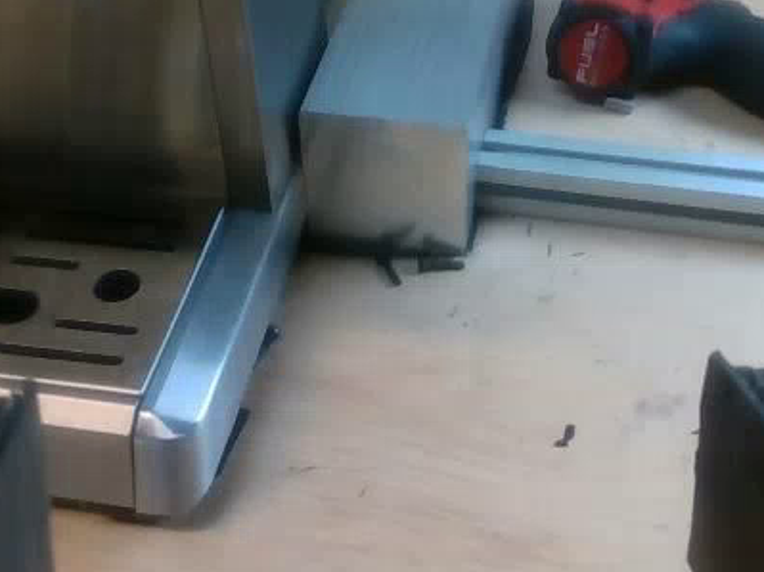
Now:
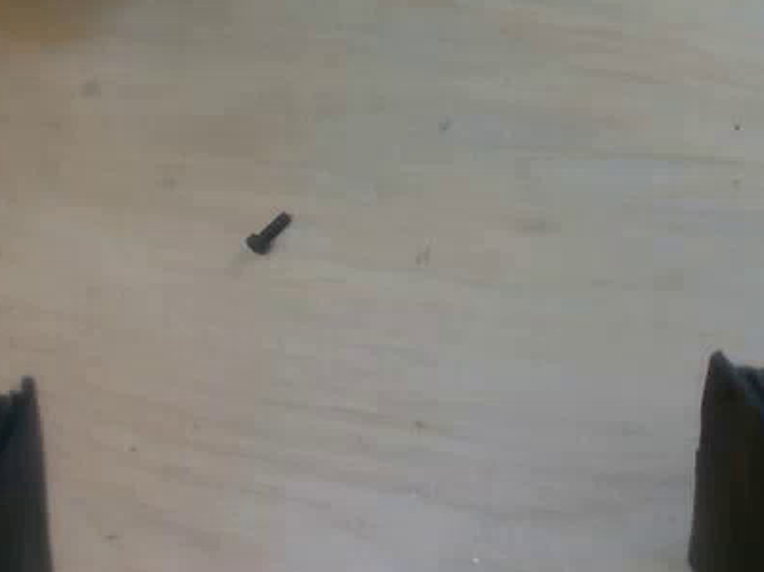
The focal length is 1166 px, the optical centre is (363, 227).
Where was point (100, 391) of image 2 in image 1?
out of view
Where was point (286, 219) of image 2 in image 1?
out of view
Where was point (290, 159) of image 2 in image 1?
out of view
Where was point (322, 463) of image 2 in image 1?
out of view
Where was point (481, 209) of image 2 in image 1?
out of view
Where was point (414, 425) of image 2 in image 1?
out of view
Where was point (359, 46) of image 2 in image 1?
out of view
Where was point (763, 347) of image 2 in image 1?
out of view
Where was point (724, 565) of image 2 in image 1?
on the gripper
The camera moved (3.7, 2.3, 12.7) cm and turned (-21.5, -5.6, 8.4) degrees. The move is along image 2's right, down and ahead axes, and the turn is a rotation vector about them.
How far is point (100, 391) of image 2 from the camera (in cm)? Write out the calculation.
In image 1: out of view, so can't triangulate
Estimated depth: about 30.6 cm
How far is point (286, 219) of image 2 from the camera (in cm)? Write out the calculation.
In image 1: out of view, so can't triangulate
Estimated depth: about 31.6 cm
